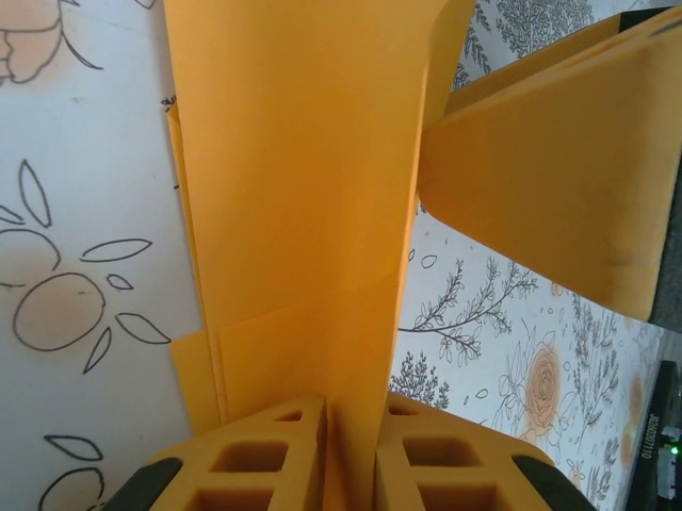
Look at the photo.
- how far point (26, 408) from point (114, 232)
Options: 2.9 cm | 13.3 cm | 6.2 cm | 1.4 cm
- 2.9 cm
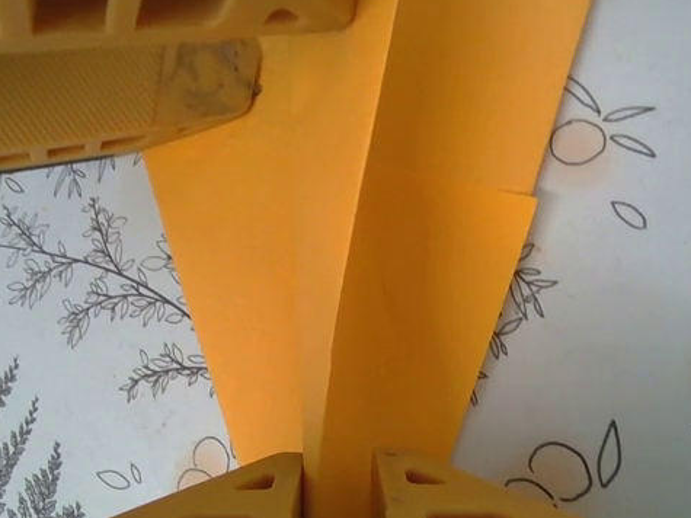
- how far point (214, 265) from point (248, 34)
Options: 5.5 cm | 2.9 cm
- 5.5 cm
